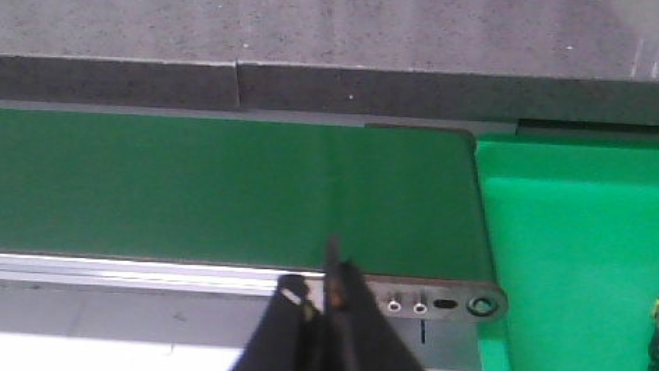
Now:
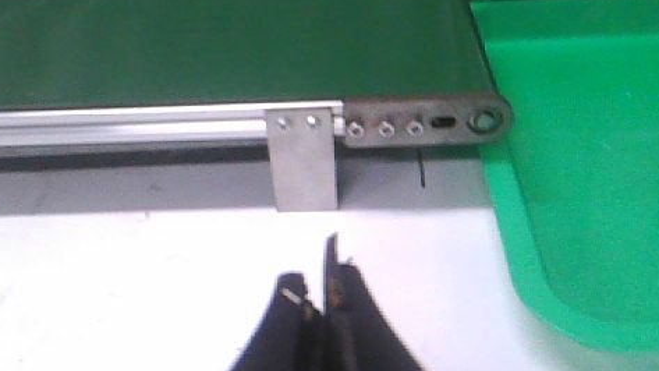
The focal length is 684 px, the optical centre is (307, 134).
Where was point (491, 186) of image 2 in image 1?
[483, 362]
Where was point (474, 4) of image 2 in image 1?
[479, 145]
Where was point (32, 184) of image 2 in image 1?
[65, 302]
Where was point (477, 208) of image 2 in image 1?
out of view
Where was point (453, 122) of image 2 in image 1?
[454, 304]
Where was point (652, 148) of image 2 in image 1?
[631, 318]
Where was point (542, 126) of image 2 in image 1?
[534, 281]
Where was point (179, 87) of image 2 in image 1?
[210, 244]
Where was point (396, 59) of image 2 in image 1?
[406, 229]
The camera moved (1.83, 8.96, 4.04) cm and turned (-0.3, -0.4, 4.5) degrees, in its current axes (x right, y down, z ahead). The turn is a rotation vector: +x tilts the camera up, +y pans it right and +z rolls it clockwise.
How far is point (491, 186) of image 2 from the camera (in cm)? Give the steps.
Same point in image 1: (483, 362)
Lens distortion: small
Without the rotation = (483, 362) rotated by (0.3, 0.4, -4.5) degrees = (505, 344)
Disparity in y = 344 - 186 = 158 px
Pixels from centre = 344 - 134 = 210 px
Depth = (focal length * move down - pixels from centre * move ahead) / disparity = (684 * 8.96 - 210 * 4.04) / 158 = (6128.64 - 848.4) / 158 = 5280.24 / 158 = 33.4 cm
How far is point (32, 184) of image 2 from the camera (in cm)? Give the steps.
Same point in image 1: (65, 302)
Lens distortion: small
Without the rotation = (65, 302) rotated by (0.3, 0.4, -4.5) degrees = (84, 316)
Disparity in y = 316 - 184 = 132 px
Pixels from centre = 316 - 134 = 182 px
Depth = (focal length * move down - pixels from centre * move ahead) / disparity = (684 * 8.96 - 182 * 4.04) / 132 = (6128.64 - 735.28) / 132 = 5393.36 / 132 = 40.9 cm
